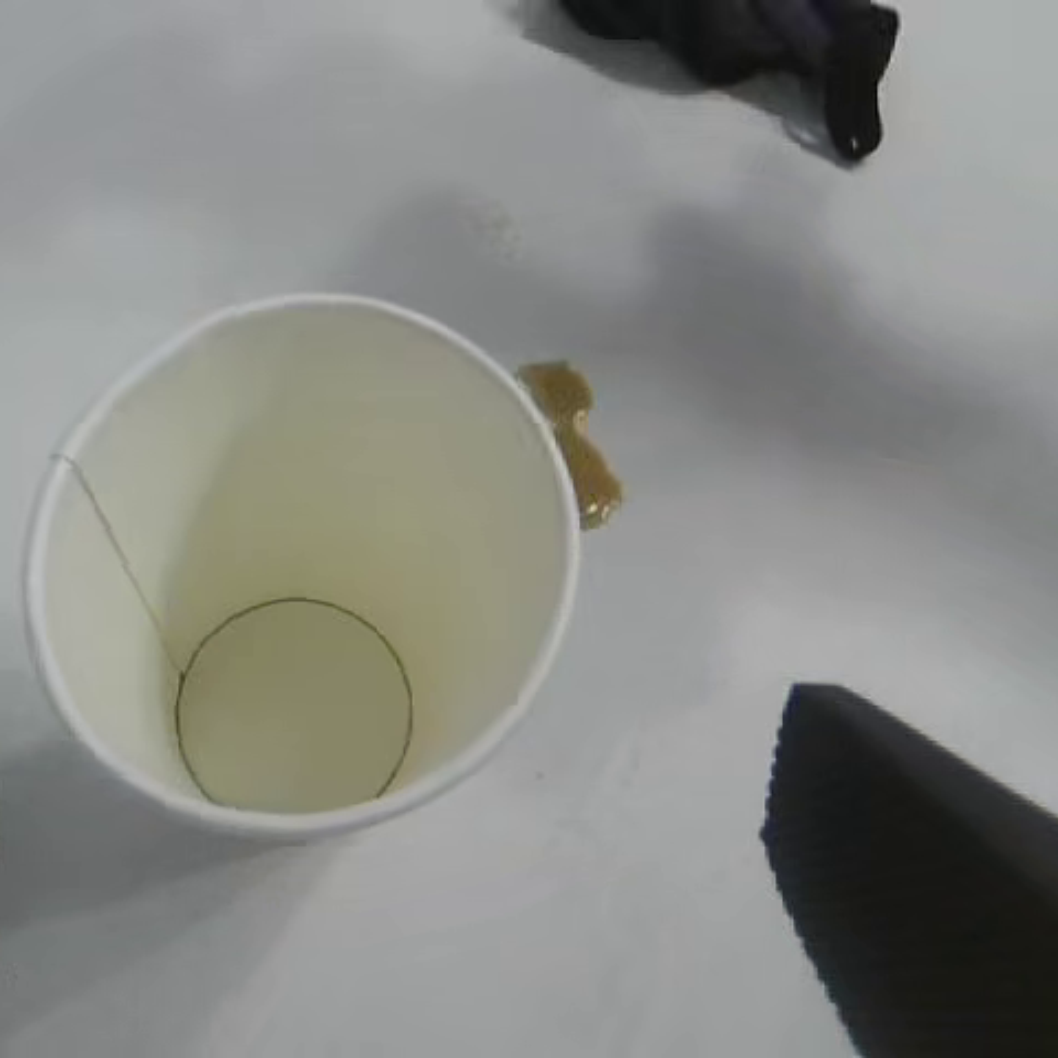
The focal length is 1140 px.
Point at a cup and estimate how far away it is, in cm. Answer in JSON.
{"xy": [300, 567], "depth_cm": 28.7}
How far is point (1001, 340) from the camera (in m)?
0.352
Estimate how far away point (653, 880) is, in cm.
28.2
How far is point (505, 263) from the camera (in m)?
0.350
